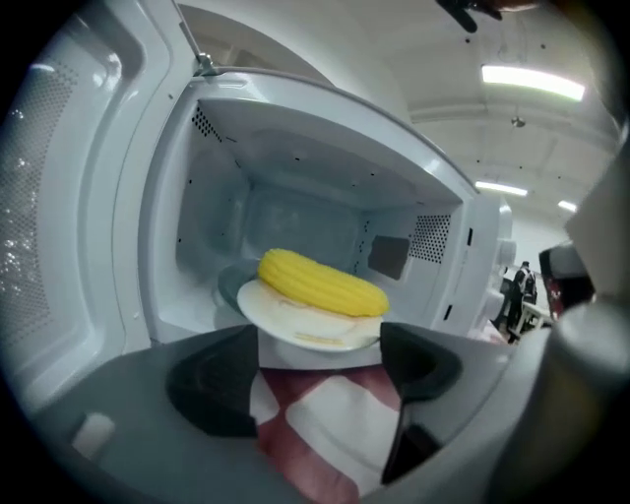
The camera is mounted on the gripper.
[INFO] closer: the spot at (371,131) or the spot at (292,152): spot at (371,131)
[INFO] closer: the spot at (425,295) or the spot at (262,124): spot at (262,124)
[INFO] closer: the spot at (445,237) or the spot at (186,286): spot at (186,286)
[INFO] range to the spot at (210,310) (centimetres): 11.3
